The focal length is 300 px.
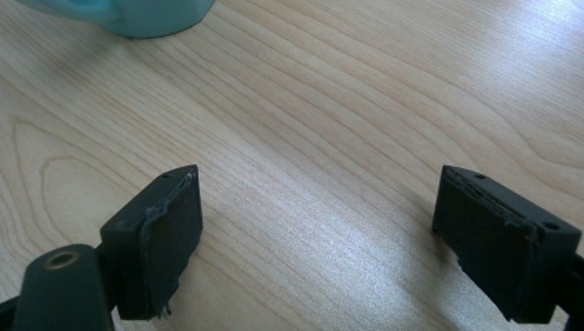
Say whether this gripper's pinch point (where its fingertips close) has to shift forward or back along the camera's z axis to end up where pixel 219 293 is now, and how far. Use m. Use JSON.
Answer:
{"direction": "back", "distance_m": 0.019}

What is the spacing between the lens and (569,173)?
4.41 inches

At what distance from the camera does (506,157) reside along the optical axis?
0.378ft

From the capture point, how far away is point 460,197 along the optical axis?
0.077m

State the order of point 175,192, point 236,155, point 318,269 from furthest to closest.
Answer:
point 236,155 → point 318,269 → point 175,192

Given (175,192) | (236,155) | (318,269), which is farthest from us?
(236,155)

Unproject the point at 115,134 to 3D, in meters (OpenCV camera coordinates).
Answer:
(-0.072, -0.013, 0.122)

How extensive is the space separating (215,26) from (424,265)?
0.473ft

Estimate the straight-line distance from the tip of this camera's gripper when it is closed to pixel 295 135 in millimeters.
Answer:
21

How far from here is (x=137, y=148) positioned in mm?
119

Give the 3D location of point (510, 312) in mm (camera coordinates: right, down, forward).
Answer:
(45, 30, 62)

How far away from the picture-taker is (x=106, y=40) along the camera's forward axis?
0.489 ft

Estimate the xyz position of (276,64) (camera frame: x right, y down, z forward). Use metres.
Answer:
(-0.007, -0.047, 0.140)

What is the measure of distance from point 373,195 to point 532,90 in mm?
91

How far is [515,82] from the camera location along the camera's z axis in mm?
134

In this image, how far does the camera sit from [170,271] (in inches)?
2.63

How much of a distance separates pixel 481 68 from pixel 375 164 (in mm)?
76

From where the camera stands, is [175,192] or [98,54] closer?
[175,192]

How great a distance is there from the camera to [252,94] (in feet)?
0.432

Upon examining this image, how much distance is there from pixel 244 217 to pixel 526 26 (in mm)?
169

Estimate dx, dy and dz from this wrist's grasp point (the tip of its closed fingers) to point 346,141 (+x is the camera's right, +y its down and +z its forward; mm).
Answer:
(13, -16, 7)

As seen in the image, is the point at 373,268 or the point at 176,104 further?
the point at 176,104

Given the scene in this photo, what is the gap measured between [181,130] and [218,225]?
1.76 inches

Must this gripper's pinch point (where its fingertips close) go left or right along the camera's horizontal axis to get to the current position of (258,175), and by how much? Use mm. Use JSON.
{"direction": "left", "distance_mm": 21}

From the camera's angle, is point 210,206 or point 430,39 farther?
point 430,39

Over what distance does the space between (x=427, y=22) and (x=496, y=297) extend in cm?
13.8

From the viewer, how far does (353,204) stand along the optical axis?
0.107 meters
